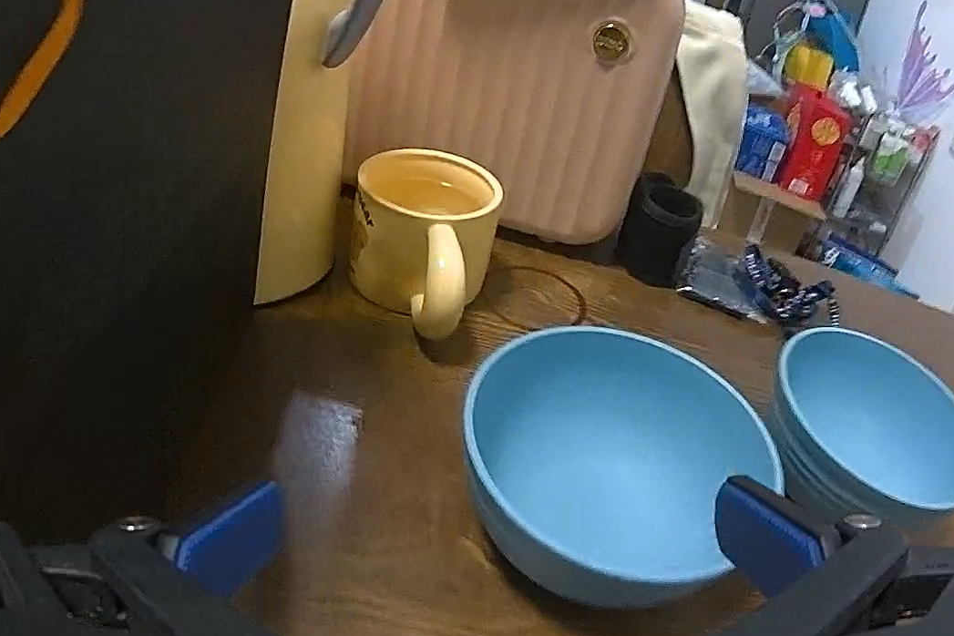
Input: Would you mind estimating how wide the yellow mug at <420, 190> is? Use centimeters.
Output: Probably around 9.2 centimeters.
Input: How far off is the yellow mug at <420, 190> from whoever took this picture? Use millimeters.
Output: About 478 millimeters.
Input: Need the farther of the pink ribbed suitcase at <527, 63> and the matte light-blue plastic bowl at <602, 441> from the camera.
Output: The pink ribbed suitcase is deeper.
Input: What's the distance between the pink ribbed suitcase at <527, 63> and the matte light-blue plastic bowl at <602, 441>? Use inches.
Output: About 10.6 inches.
